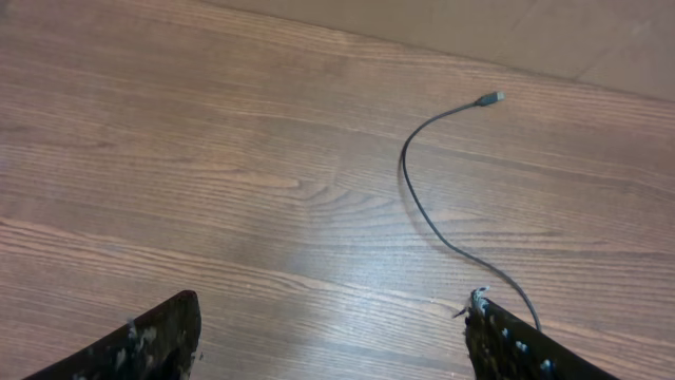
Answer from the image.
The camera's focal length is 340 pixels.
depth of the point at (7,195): 43 cm
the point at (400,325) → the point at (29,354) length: 43 cm
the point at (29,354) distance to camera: 38 cm
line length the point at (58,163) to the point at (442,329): 54 cm
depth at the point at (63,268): 41 cm
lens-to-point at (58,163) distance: 44 cm
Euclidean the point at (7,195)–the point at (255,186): 31 cm
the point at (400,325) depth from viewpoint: 43 cm
